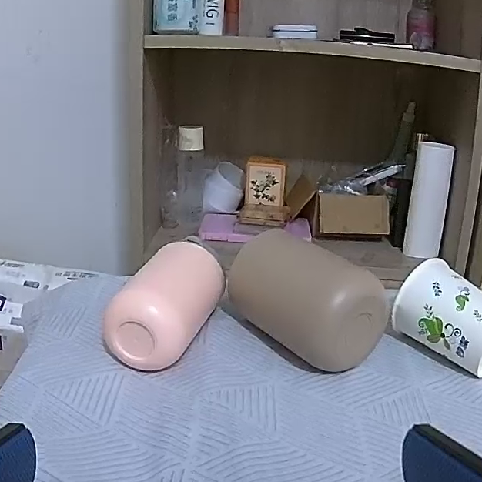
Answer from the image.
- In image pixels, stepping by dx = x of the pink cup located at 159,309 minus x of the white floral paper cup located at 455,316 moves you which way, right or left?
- left
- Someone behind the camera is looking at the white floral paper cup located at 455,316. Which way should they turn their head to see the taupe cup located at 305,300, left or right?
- left
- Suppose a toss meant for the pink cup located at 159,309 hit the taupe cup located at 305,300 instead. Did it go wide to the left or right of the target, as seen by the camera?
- right
